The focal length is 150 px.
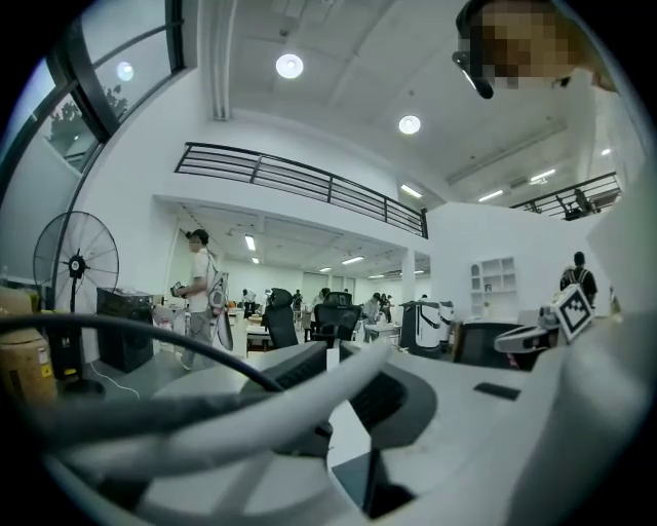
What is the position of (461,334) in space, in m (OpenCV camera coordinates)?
(0.865, 0.470, 0.773)

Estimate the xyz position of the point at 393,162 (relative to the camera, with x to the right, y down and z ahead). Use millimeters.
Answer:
(1827, -2864, 3758)

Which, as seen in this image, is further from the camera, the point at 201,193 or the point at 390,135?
the point at 390,135

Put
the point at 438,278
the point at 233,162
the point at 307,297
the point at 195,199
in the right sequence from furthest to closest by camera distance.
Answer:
the point at 307,297, the point at 438,278, the point at 233,162, the point at 195,199

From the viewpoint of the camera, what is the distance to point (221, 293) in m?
1.33

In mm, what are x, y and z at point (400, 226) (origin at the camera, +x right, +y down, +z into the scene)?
(1900, -974, 3838)

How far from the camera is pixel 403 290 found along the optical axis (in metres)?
3.34

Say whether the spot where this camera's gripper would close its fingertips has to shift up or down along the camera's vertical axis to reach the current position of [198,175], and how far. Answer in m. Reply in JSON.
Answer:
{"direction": "up", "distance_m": 1.556}

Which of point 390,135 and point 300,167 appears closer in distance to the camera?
point 300,167

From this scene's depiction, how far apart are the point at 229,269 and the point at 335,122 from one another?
229.92 inches

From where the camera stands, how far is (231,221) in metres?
3.21

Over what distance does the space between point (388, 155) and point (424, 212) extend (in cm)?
198.6

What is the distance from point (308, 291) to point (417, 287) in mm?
4201

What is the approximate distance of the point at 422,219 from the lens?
13.404 feet

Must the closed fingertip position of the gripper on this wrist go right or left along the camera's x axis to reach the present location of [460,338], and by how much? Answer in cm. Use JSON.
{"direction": "right", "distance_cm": 84.0}

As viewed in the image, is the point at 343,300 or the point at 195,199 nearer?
the point at 343,300

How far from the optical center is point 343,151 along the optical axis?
3.49 metres

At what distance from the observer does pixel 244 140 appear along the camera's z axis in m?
2.52

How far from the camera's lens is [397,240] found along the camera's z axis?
3.32 metres

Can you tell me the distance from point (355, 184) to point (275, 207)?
194.8 centimetres

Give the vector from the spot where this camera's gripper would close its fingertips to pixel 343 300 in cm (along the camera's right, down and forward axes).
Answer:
(13.3, 33.3, 143.7)

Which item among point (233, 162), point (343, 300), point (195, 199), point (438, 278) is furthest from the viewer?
point (438, 278)

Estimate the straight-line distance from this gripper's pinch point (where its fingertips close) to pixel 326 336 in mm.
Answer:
1566

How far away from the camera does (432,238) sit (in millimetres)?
3707

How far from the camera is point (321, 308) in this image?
4.963 ft

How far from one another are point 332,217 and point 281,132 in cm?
255.0

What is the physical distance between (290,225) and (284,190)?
29.93 inches
